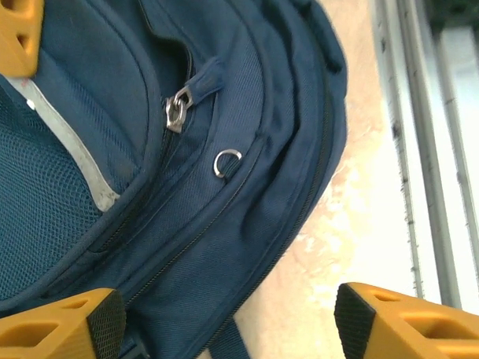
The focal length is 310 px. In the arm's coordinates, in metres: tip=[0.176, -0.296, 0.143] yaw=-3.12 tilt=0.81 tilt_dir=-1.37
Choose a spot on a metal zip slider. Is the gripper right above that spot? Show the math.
Metal zip slider: pixel (207, 82)
Where the gripper would land: (259, 295)
Gap right in the picture: about -0.013 m
Gap up in the picture: about 0.095 m
Picture right, in the arm's axes = (cos(yaw), sin(yaw)) = (cos(-3.12), sin(-3.12)) = (-1.000, -0.022)
Picture up, in the arm's axes = (-sin(yaw), cos(yaw)) = (0.022, -1.000)
Move = gap right * picture right + gap up * picture up = -0.013 * (-1.000, -0.022) + 0.095 * (0.022, -1.000) = (0.015, -0.095) m
Goal = tip + move = (0.176, -0.296) + (0.015, -0.095) = (0.191, -0.391) m
Length of the move = sqrt(0.015^2 + (-0.095)^2) = 0.096 m
Lined up (within 0.02 m)? 0.096 >= 0.02, so no
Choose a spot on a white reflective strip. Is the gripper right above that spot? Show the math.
White reflective strip: pixel (104, 195)
Where the gripper would land: (259, 295)
Gap right in the picture: about -0.053 m
Gap up in the picture: about 0.039 m
Picture right, in the arm's axes = (cos(yaw), sin(yaw)) = (cos(-3.12), sin(-3.12)) = (-1.000, -0.022)
Picture up, in the arm's axes = (-sin(yaw), cos(yaw)) = (0.022, -1.000)
Move = gap right * picture right + gap up * picture up = -0.053 * (-1.000, -0.022) + 0.039 * (0.022, -1.000) = (0.054, -0.038) m
Goal = tip + move = (0.176, -0.296) + (0.054, -0.038) = (0.230, -0.334) m
Length of the move = sqrt(0.054^2 + (-0.038)^2) = 0.066 m
Lined up (within 0.02 m)? 0.066 >= 0.02, so no
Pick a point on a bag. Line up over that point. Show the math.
Bag: pixel (204, 123)
Where the gripper would land: (259, 295)
Gap right in the picture: about -0.015 m
Gap up in the picture: about 0.077 m
Picture right, in the arm's axes = (cos(yaw), sin(yaw)) = (cos(-3.12), sin(-3.12)) = (-1.000, -0.022)
Picture up, in the arm's axes = (-sin(yaw), cos(yaw)) = (0.022, -1.000)
Move = gap right * picture right + gap up * picture up = -0.015 * (-1.000, -0.022) + 0.077 * (0.022, -1.000) = (0.017, -0.077) m
Goal = tip + move = (0.176, -0.296) + (0.017, -0.077) = (0.193, -0.373) m
Length of the move = sqrt(0.017^2 + (-0.077)^2) = 0.079 m
Lined up before moving (within 0.02 m)? 0.079 >= 0.02, so no
